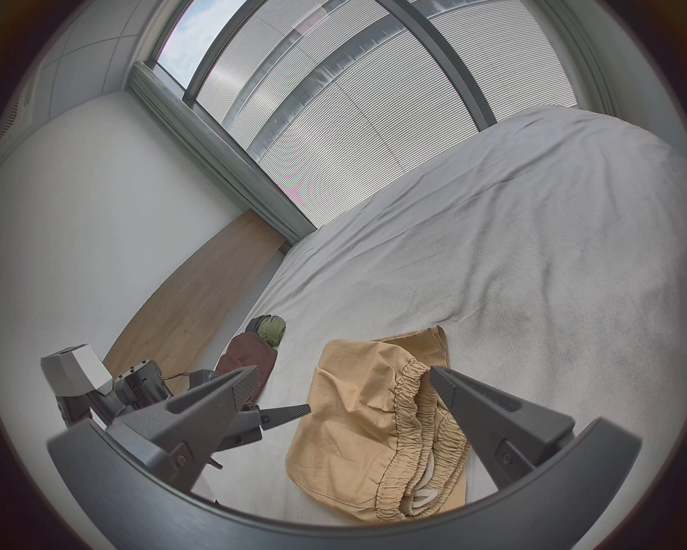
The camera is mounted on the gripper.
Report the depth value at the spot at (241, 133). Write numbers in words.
One hundred six centimetres

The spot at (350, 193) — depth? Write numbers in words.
One hundred twenty-two centimetres

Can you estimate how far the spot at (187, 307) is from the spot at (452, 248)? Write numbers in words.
One hundred fifteen centimetres

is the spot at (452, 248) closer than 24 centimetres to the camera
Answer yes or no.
No

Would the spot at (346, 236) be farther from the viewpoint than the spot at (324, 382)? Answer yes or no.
Yes

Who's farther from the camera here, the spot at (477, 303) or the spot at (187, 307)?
The spot at (187, 307)

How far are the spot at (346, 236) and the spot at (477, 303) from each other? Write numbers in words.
Sixty-three centimetres

